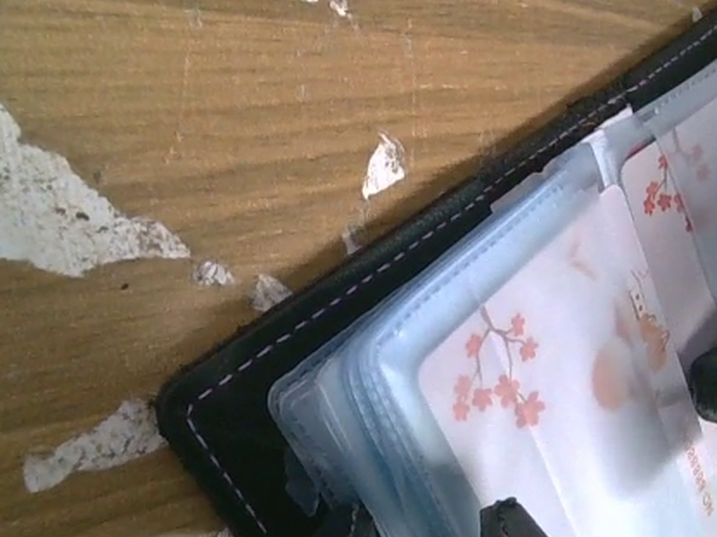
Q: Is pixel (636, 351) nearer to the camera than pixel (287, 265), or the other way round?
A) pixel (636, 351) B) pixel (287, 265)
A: B
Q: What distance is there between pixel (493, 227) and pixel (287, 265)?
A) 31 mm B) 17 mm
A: A
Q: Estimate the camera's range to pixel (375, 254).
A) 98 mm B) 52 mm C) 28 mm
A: A
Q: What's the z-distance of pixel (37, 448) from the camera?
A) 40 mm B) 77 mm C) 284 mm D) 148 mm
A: B
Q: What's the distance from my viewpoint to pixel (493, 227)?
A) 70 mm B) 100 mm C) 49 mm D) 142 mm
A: B
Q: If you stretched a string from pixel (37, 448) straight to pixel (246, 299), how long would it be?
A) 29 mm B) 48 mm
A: A
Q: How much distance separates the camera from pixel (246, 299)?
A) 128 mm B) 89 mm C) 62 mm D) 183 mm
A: B
